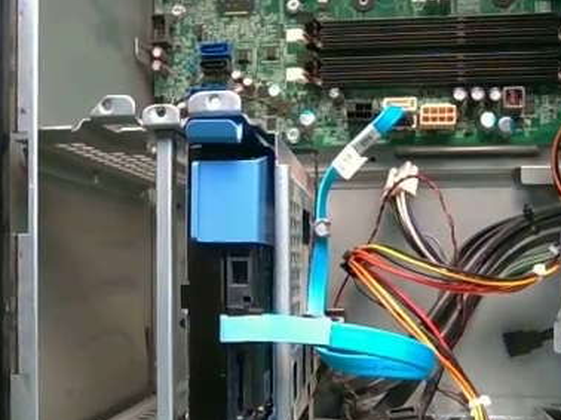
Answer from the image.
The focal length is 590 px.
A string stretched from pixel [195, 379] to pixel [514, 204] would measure 0.214m.
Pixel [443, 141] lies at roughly 0.322m from the camera.
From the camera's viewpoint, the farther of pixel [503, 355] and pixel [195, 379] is pixel [503, 355].
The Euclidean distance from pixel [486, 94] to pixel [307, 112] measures 0.096m.
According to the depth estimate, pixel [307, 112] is 0.325m from the camera.
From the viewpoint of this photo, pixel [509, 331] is 0.317m away.
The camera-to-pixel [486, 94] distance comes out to 0.313m.
